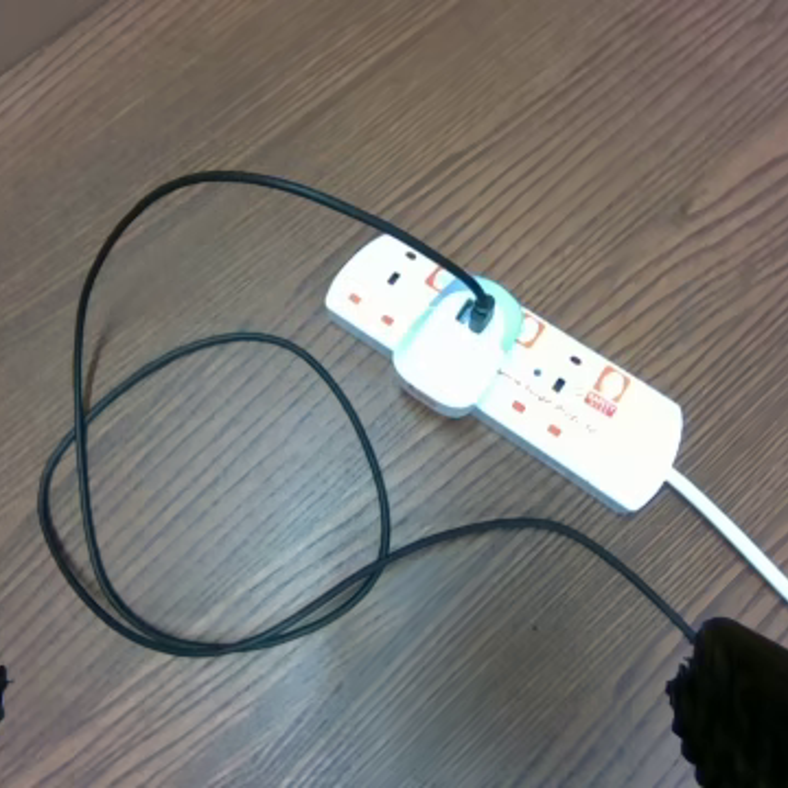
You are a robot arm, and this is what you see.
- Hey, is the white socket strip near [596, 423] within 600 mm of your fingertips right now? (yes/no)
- yes
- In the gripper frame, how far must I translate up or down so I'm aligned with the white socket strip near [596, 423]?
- 98 mm down
